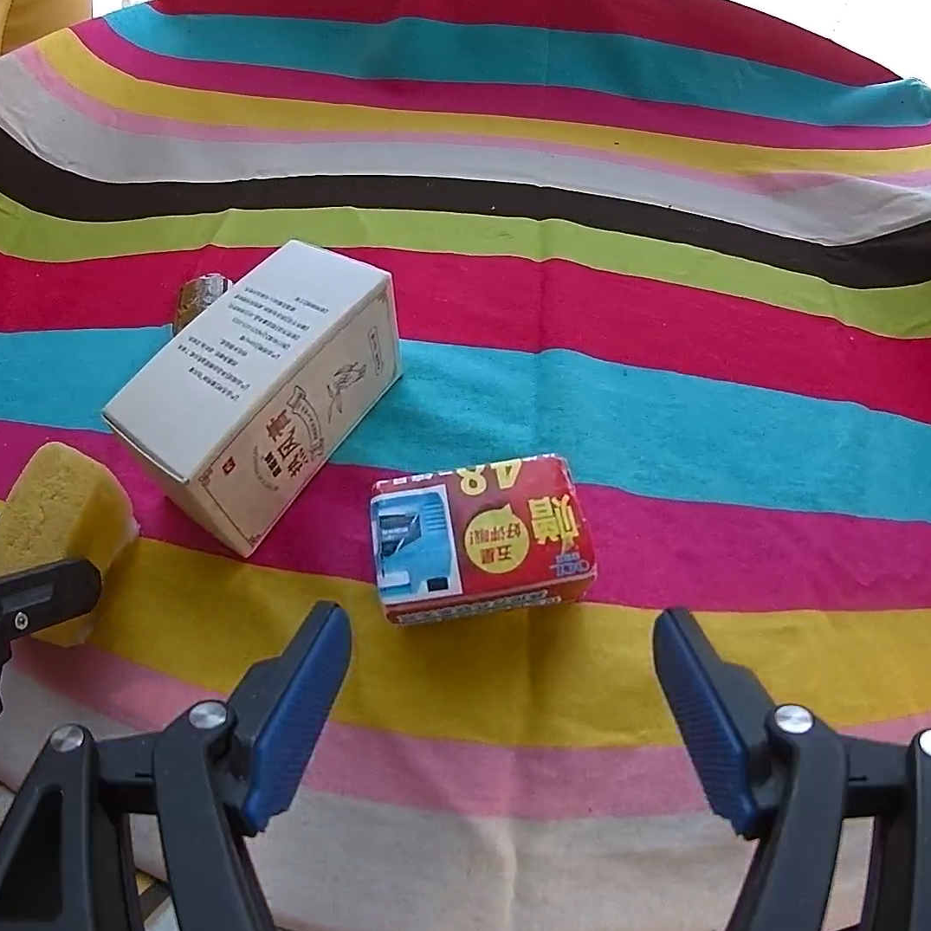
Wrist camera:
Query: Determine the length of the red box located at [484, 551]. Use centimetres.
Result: 5.8 cm.
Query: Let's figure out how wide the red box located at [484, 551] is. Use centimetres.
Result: 4.1 cm.
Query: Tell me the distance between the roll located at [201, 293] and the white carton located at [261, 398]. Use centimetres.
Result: 10.3 cm.
